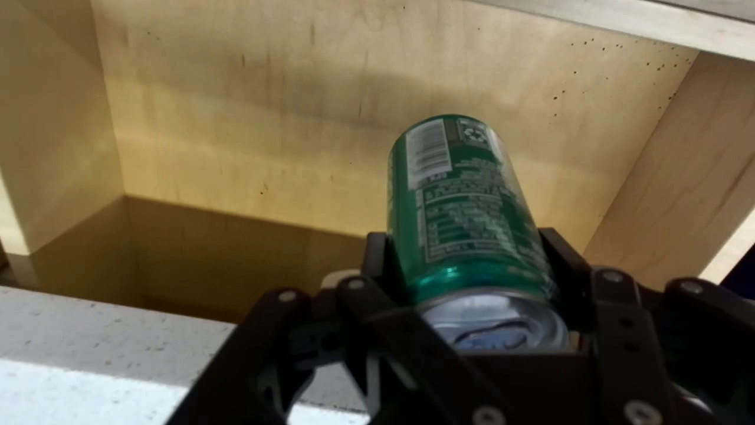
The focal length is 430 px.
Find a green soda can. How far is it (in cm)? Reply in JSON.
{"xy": [473, 260], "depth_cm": 12.1}
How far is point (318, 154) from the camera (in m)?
0.281
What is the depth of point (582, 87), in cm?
24.5
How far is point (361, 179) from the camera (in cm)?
28.9
